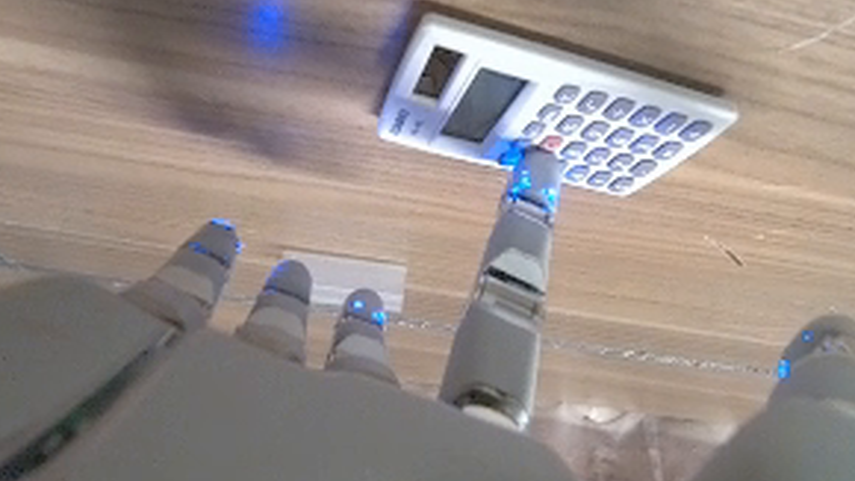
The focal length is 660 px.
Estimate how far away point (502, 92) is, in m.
0.165
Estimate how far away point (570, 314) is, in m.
0.376
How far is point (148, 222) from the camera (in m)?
0.309
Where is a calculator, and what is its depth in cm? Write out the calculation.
Position in the image: (493, 92)
Edges: (395, 72), (691, 154)
Apparent span = sqrt((691 - 395)^2 + (154 - 72)^2) = 307 px
True span ≈ 8.3 cm
Depth = focal length * true span / apparent span = 660 * 8.3 / 307 = 17.8 cm
